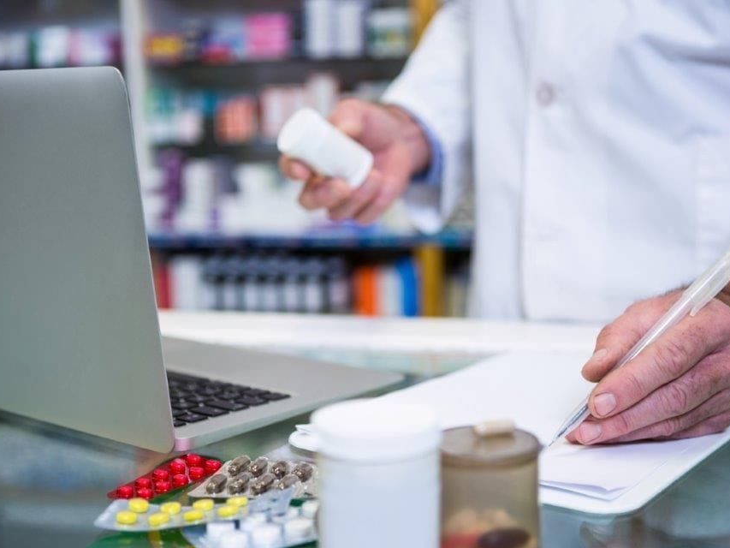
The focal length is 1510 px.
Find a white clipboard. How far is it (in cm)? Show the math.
Pixel: (546, 407)
Endpoints: (385, 396), (721, 445)
Span in pixels = √((721 - 385)² + (445 - 396)²) = 340 px
Physical span ≈ 19.6 cm
Distance from the camera = focal length · physical span / span in pixels = 1510 · 19.6 / 340 = 87.0 cm
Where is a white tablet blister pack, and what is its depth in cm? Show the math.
Pixel: (256, 533)
Endpoints: (192, 543), (316, 523)
Span in pixels = √((316 - 192)² + (543 - 523)²) = 126 px
Physical span ≈ 5.3 cm
Distance from the camera = focal length · physical span / span in pixels = 1510 · 5.3 / 126 = 63.5 cm
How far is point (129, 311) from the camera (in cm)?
71.5
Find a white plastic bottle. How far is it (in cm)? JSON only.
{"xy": [378, 493], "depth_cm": 55.5}
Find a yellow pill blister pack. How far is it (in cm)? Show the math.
Pixel: (188, 514)
Endpoints: (95, 519), (289, 502)
Span in pixels = √((289 - 95)² + (519 - 502)²) = 195 px
Physical span ≈ 8.5 cm
Distance from the camera = focal length · physical span / span in pixels = 1510 · 8.5 / 195 = 65.8 cm
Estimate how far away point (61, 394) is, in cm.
79.4
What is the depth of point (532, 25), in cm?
124.1
